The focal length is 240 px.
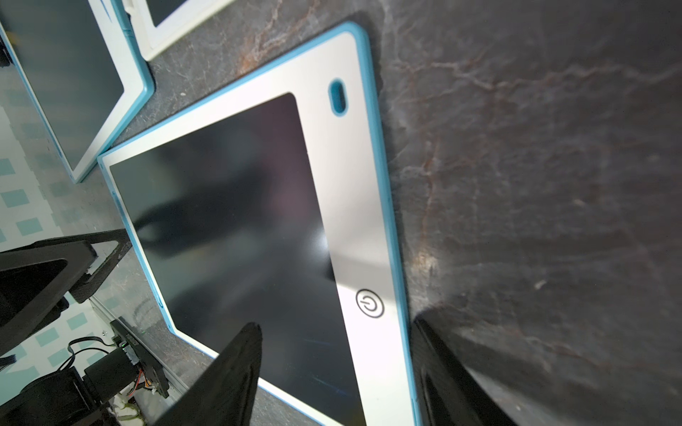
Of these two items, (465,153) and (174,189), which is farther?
(174,189)

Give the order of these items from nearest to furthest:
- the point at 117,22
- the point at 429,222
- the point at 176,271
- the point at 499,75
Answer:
the point at 499,75 < the point at 429,222 < the point at 117,22 < the point at 176,271

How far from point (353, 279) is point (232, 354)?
49mm

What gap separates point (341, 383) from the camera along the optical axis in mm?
126

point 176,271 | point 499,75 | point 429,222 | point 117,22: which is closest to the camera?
point 499,75

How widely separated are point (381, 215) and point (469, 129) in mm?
35

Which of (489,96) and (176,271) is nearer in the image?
(489,96)

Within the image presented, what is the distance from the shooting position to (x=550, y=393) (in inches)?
2.96

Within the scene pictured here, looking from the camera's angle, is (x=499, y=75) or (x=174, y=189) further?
(x=174, y=189)

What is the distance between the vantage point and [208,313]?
0.626ft

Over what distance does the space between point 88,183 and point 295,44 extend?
13.00 inches

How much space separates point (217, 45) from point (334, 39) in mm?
60

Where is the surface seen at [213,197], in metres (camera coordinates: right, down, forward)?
(-0.067, -0.006, 0.131)

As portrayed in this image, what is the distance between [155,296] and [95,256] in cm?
9.0

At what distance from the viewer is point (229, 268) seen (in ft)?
0.484

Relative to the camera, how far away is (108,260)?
238mm

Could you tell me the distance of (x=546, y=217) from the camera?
0.205 ft

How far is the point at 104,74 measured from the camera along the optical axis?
16.0cm

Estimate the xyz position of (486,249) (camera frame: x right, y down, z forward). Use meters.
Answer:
(0.046, 0.011, 0.072)

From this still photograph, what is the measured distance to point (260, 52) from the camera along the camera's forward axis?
91mm

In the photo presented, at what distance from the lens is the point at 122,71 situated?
5.71 inches

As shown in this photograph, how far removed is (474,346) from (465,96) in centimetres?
7.7

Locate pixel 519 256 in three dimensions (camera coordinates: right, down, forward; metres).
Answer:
(0.052, 0.013, 0.068)
